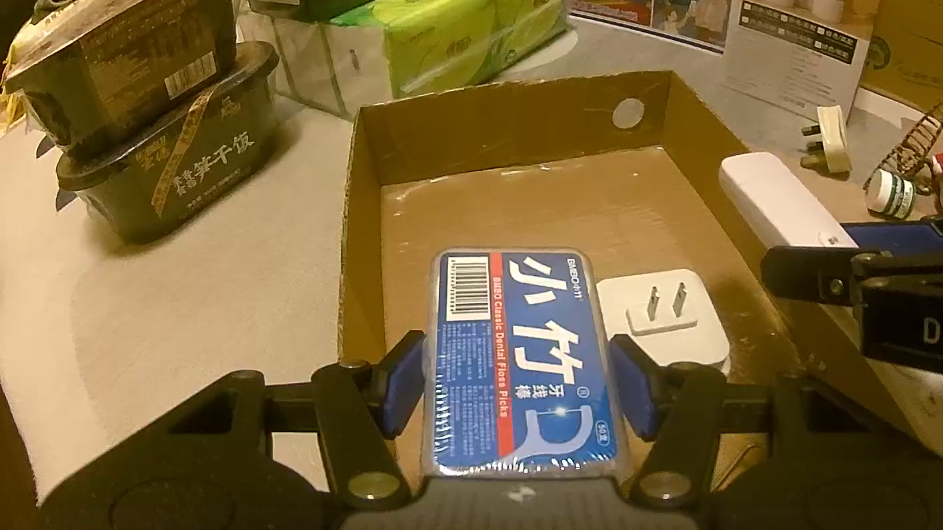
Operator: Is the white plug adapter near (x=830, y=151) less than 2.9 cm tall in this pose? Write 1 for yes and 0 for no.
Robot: 0
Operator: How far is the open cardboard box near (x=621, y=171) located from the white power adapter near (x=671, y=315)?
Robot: 14.8 cm.
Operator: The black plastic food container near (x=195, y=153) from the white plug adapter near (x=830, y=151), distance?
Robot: 46.7 cm.
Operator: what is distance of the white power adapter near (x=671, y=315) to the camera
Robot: 21.1 cm.
